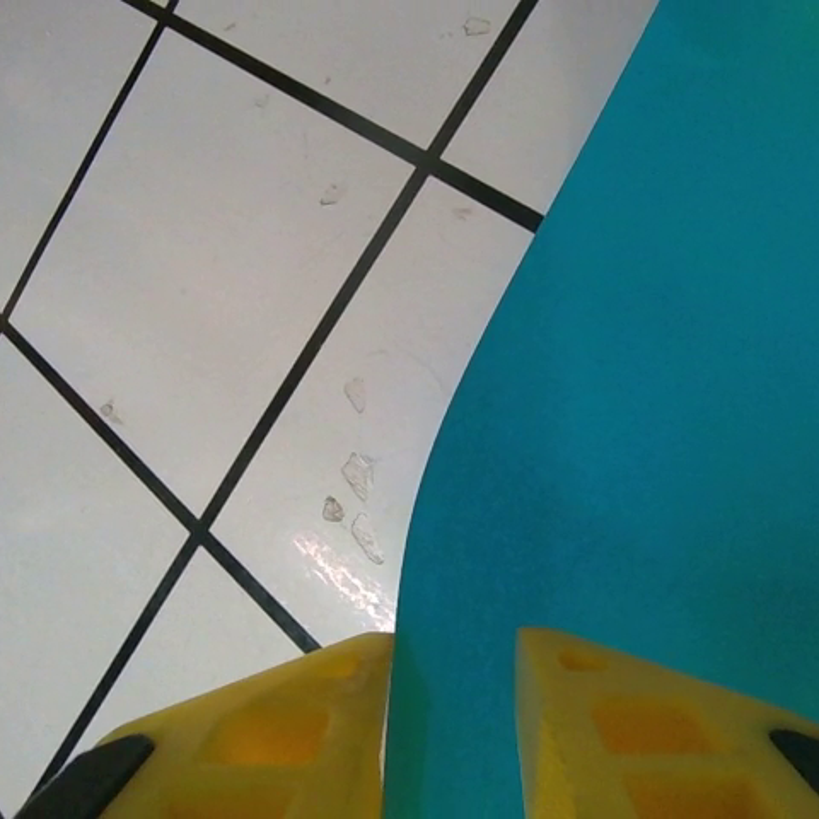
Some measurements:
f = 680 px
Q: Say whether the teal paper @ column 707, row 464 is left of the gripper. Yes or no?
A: No.
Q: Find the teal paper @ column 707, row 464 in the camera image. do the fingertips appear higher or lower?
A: Lower.
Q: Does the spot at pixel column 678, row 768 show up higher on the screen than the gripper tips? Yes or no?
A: No.
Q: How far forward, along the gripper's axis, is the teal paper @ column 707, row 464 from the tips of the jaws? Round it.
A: Around 3 cm.
